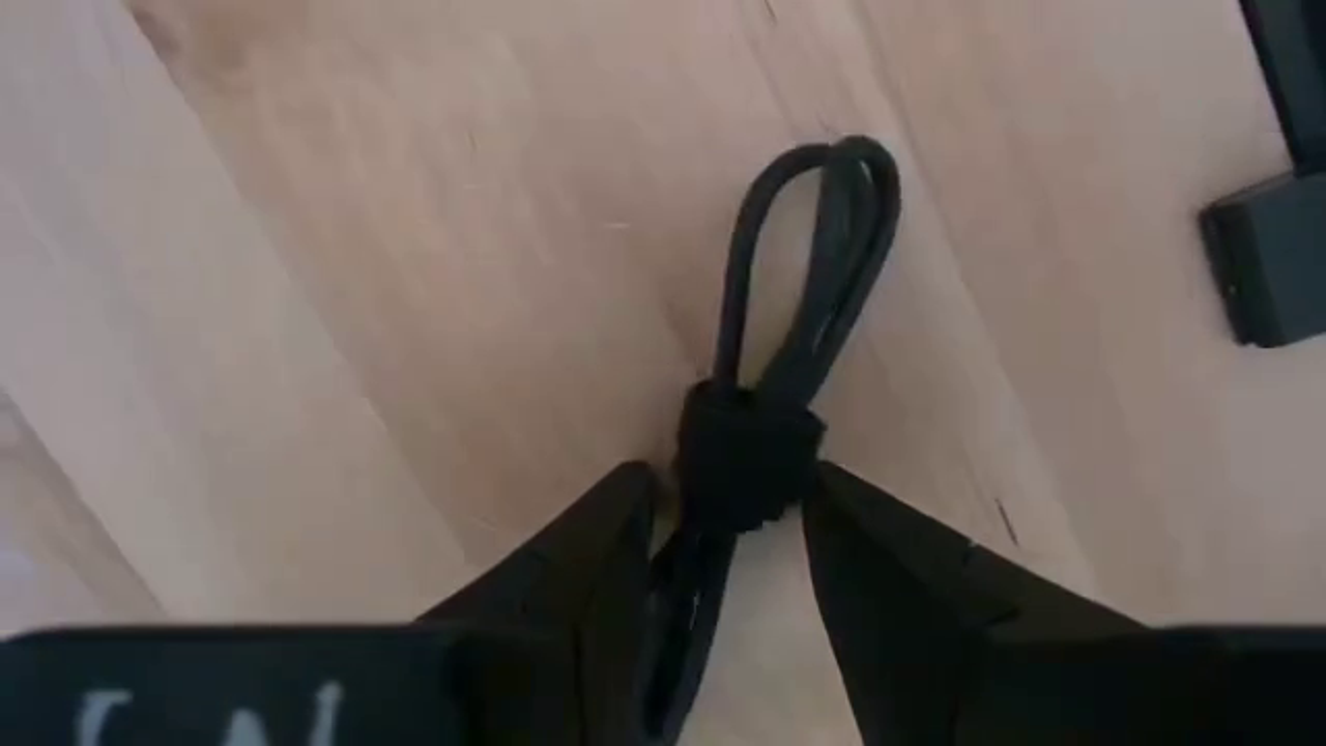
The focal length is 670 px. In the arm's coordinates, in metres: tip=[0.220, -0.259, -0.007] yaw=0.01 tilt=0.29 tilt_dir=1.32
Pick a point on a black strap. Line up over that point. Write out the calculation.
Black strap: pixel (753, 432)
Spot straight below the gripper: (730, 495)
Error right in the image ~ 0.002 m
Error up in the image ~ 0.011 m
Image right, in the arm's axes = (cos(yaw), sin(yaw)) = (cos(0.01), sin(0.01)) = (1.000, 0.010)
Image up, in the arm's axes = (-sin(yaw), cos(yaw)) = (-0.010, 1.000)
Move = error right * image right + error up * image up = 0.002 * (1.000, 0.010) + 0.011 * (-0.010, 1.000) = (0.002, 0.011) m
Goal = tip + move = (0.220, -0.259) + (0.002, 0.011) = (0.222, -0.248) m
Distance to move = sqrt(0.002**2 + 0.011**2) = 0.011 m
Lined up already (within 0.02 m)? 0.011 < 0.02, so yes
